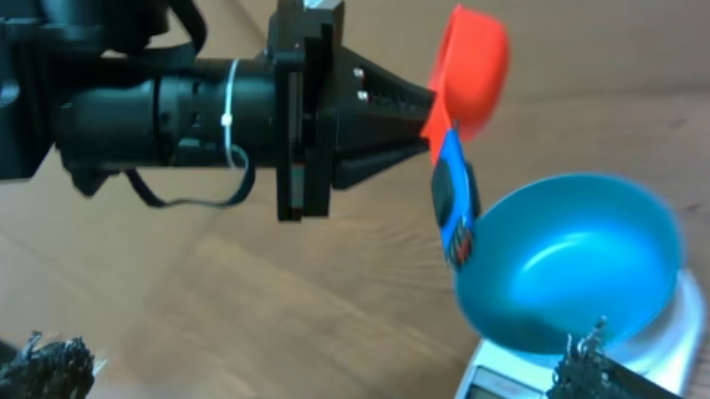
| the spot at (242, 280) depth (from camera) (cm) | 80.7 |
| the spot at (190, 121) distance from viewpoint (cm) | 21.4 |
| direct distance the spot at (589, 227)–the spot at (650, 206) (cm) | 7.1 |
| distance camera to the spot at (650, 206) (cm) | 36.3 |
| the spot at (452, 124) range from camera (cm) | 20.5 |
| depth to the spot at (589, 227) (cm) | 43.1 |
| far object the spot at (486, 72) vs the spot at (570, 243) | spot at (570, 243) |
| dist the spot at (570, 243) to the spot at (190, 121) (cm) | 36.2 |
